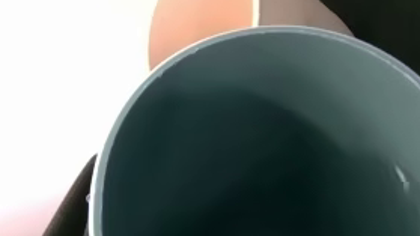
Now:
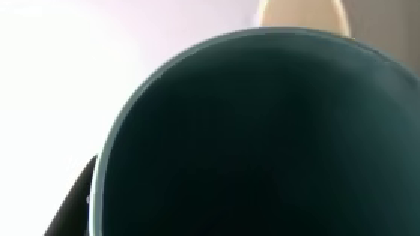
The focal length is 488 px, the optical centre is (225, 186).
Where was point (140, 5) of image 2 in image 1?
out of view
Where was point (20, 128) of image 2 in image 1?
out of view
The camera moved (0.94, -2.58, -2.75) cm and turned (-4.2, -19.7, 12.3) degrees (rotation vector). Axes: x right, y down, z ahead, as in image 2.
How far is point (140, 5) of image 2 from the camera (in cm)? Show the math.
Same point in image 1: out of view, so can't triangulate
Depth ≈ 35.0 cm
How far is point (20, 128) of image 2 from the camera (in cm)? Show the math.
Same point in image 1: out of view, so can't triangulate
Depth ≈ 38.1 cm
